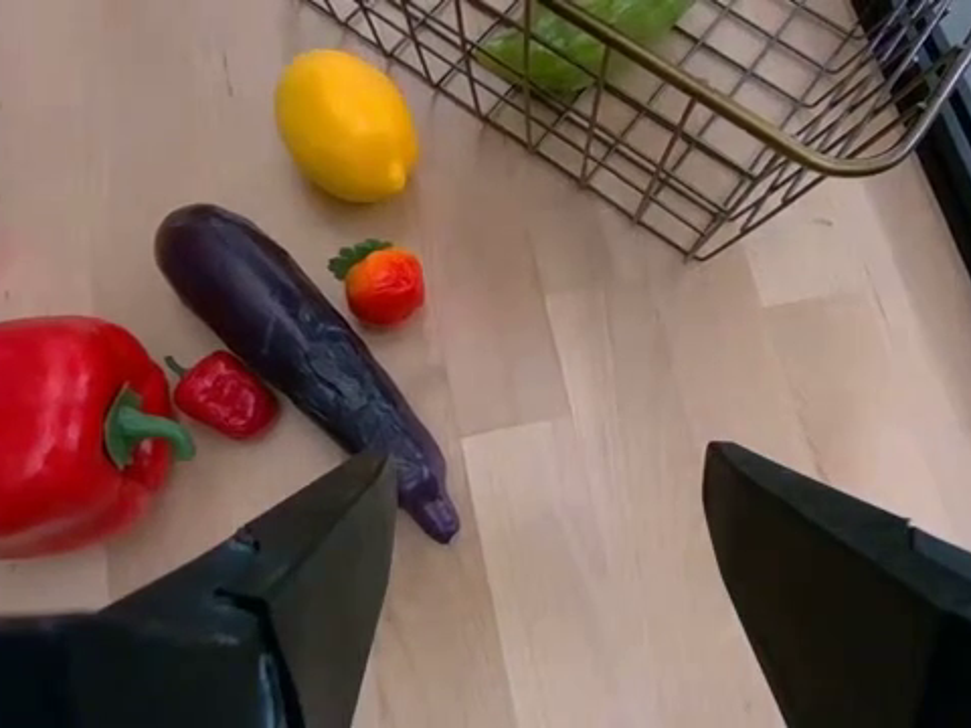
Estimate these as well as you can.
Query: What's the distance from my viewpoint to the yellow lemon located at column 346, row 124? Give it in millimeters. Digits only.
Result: 261
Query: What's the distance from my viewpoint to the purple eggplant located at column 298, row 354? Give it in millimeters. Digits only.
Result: 243
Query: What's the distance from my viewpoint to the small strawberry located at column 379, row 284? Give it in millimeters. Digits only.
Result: 260
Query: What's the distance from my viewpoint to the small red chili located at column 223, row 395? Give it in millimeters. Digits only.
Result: 251
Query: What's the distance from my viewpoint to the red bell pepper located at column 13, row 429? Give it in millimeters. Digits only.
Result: 196
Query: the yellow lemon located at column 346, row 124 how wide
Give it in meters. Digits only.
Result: 0.056
